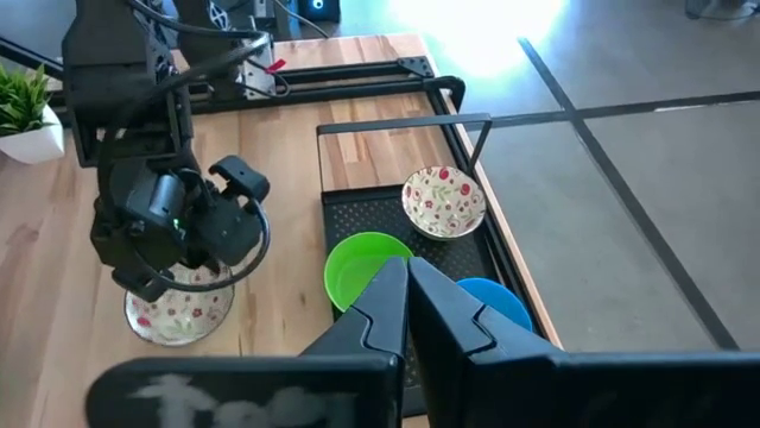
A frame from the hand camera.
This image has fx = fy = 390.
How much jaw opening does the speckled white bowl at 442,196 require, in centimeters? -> 11.5 cm.
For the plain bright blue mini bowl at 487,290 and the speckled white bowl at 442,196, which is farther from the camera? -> The speckled white bowl.
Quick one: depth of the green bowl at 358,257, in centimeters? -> 53.3 cm.
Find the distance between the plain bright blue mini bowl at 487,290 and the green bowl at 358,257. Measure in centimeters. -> 17.5 cm.
